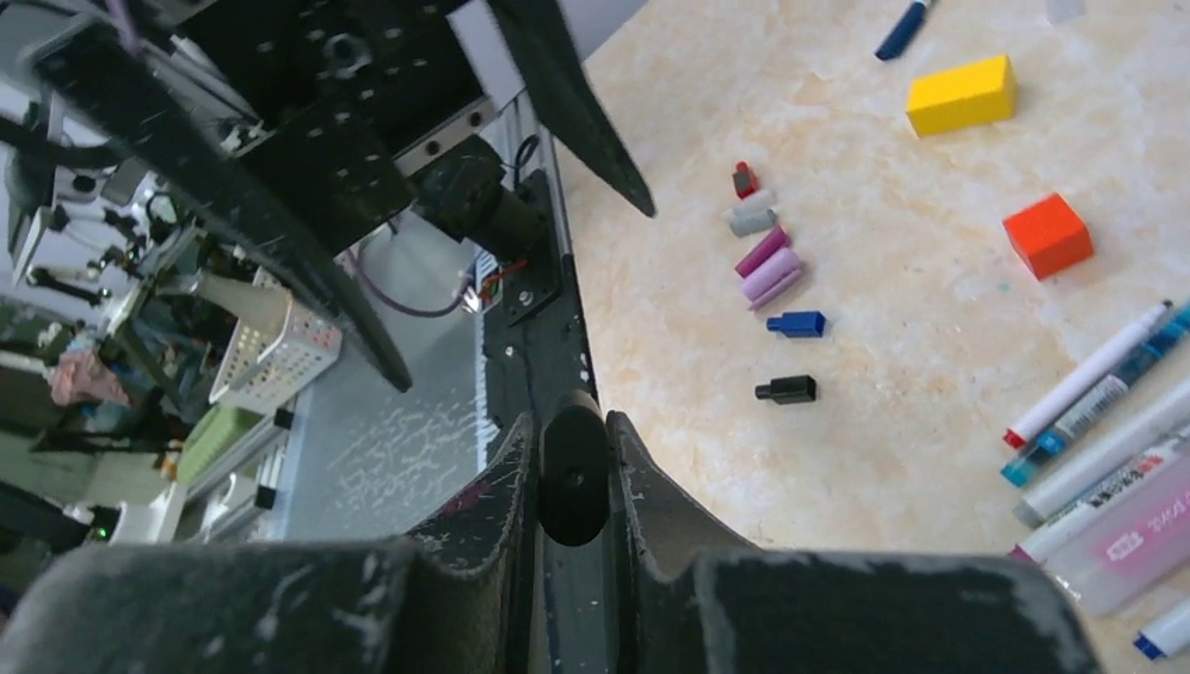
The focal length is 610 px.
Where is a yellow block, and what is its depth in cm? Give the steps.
Pixel: (964, 97)
Endpoints: (953, 68), (969, 125)
Size in the image = √((969 − 953)² + (125 − 68)²) = 59 px
Actual size ≈ 3.4 cm
Depth = focal length × actual size ÷ size in the image = 610 × 3.4 ÷ 59 = 35.2 cm
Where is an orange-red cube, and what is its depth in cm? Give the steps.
Pixel: (1047, 230)
Endpoints: (1034, 206), (1064, 267)
Size in the image = √((1064 − 1034)² + (267 − 206)²) = 68 px
Actual size ≈ 3.3 cm
Depth = focal length × actual size ÷ size in the image = 610 × 3.3 ÷ 68 = 29.6 cm
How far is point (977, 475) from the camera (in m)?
0.277
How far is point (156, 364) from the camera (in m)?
3.130
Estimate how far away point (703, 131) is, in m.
0.524
